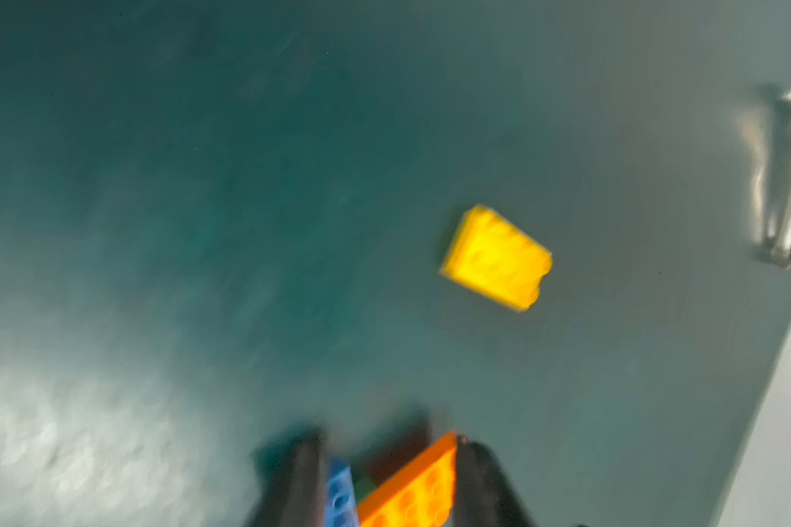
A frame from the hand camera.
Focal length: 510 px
Where along the depth axis is the orange brick at pixel <408, 506>, counting from the camera in millimetres? Roughly is fine. Number only. -> 234
To grab the yellow studded plastic brick at pixel <500, 261>, do I steer left or right? -> right
lateral/vertical alignment correction for the orange brick at pixel <408, 506>
I need it in millimetres. Roughly is fine. Number only. Use signs: + is right and down. -> (6, 139)
